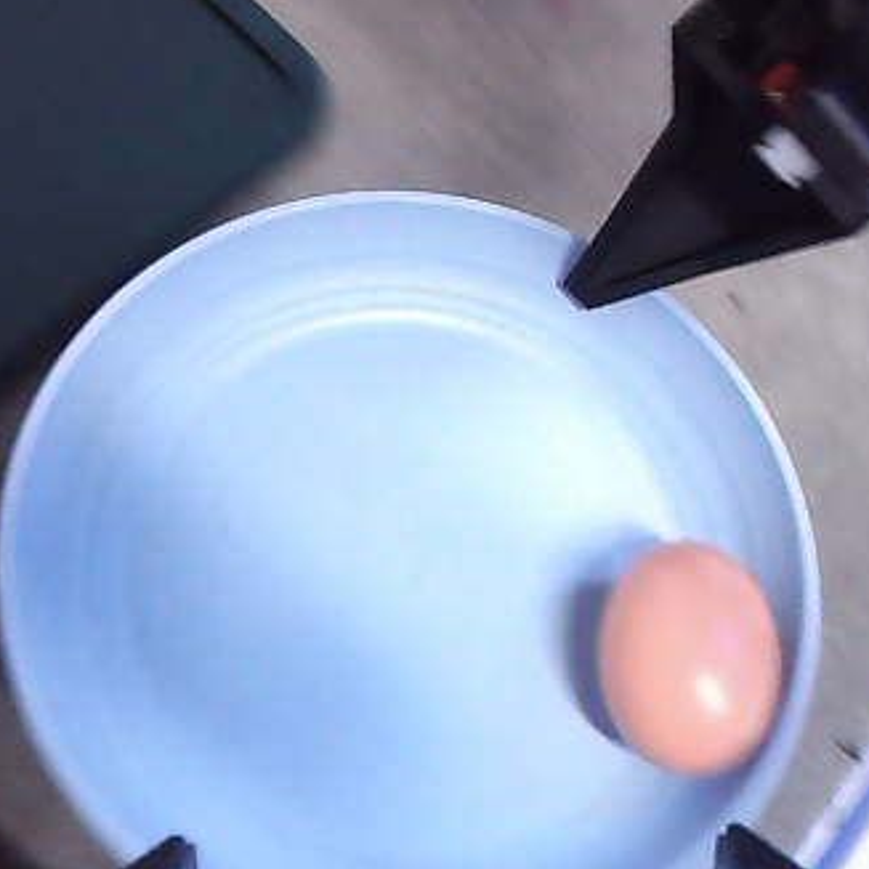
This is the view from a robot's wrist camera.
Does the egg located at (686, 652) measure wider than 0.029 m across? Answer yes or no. Yes
